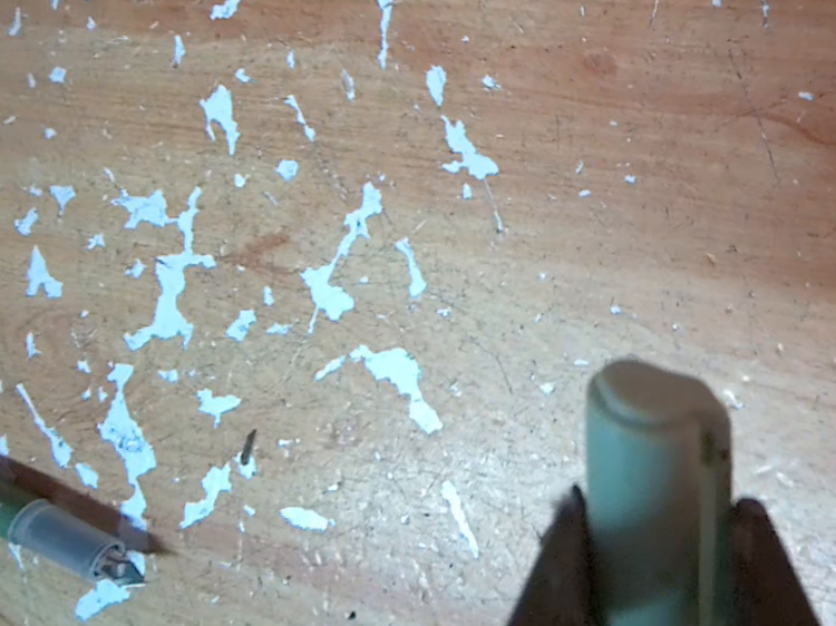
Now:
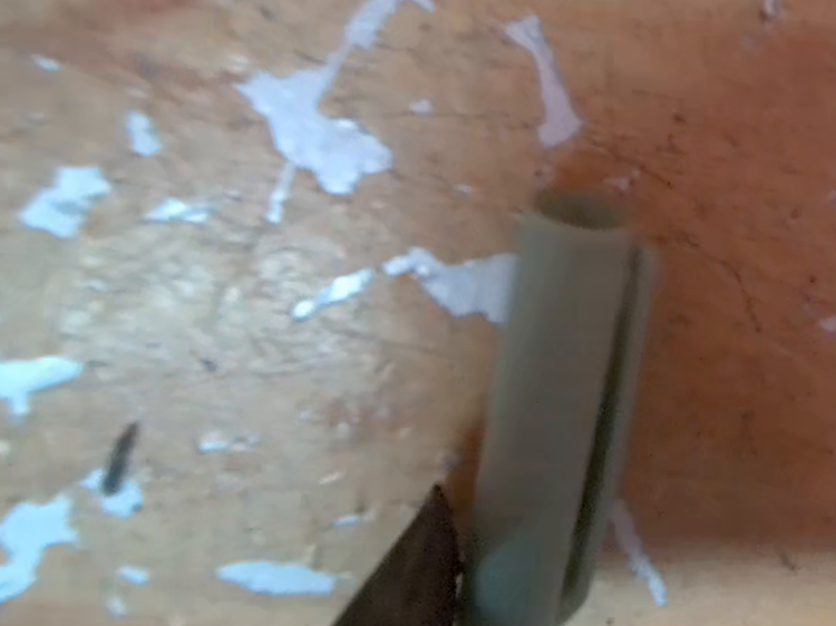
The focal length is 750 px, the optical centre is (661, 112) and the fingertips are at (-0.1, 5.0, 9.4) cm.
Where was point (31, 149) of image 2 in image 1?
[232, 303]
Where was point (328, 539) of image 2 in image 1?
[324, 498]
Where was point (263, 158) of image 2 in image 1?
[307, 304]
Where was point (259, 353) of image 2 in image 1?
[301, 396]
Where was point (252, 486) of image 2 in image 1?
[297, 466]
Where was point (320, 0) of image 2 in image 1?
[330, 237]
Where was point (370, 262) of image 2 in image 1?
[345, 352]
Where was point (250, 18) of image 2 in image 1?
[306, 245]
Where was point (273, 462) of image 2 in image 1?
[306, 454]
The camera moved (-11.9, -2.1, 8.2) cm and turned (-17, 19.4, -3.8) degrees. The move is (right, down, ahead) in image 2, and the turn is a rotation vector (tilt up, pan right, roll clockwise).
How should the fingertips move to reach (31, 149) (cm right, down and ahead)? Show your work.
Same point in image 1: (232, 303)
Lens distortion: small
Corrected for the turn = (232, 303) rotated by (17, -19.4, 3.8) degrees = (-192, 51)
Disparity in x = -192 - 31 = -223 px
Pixels from centre = -192 - 661 = -853 px
Depth = (focal length · move right - pixels from centre · move ahead) / disparity = (750 · (-11.9) - (-853) · 8.2) / (-223) = (-8925 - (-6994.6)) / (-223) = -1930.4 / (-223) = 8.7 cm
Right of the camera = (x - centre x) · depth / focal length = (31 - 661) · 8.7 / 750 = -7.3 cm
Down from the camera = (y - centre y) · depth / focal length = (149 - 112) · 8.7 / 750 = 0.4 cm
Offset = (right, down, depth) - fingertips = (-7.3, 0.4, 8.7) - (-0.1, 5.0, 9.4) = (-7.2, -4.6, -0.7) cm
If I closed now, would that point be between the fingertips? no
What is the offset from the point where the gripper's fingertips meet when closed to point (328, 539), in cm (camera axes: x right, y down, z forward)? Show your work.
Same point in image 1: (324, 498)
Lens distortion: small
Corrected for the turn = (324, 498) rotated by (17, -19.4, 3.8) degrees = (-11, 269)
Disparity in x = -11 - 328 = -339 px
Pixels from centre = -11 - 661 = -672 px
Depth = (focal length · move right - pixels from centre · move ahead) / disparity = (750 · (-11.9) - (-672) · 8.2) / (-339) = (-8925 - (-5510.4)) / (-339) = -3414.6 / (-339) = 10.1 cm
Right of the camera ≈ -4.5 cm
Down from the camera ≈ 5.4 cm
Offset = (right, down, depth) - fingertips = (-4.5, 5.4, 10.1) - (-0.1, 5.0, 9.4) = (-4.4, 0.4, 0.7) cm
If I closed now, would that point be between the fingertips? maybe
